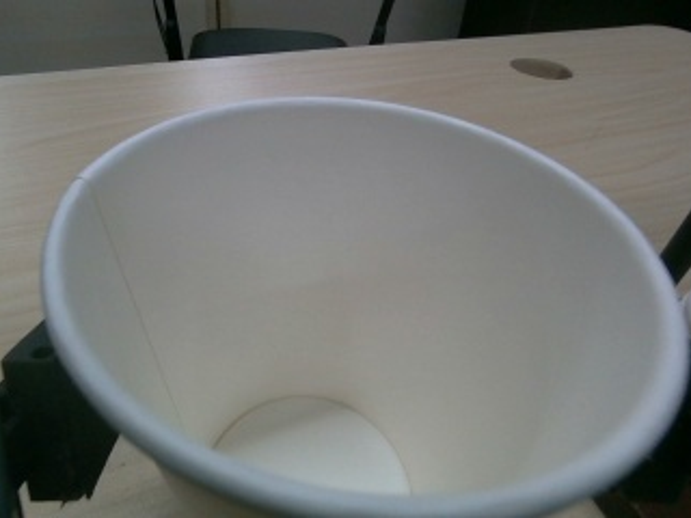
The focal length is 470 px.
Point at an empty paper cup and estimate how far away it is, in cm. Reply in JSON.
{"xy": [366, 314], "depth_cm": 11.4}
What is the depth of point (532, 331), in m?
0.082
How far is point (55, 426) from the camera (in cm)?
6.7
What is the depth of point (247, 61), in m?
0.368
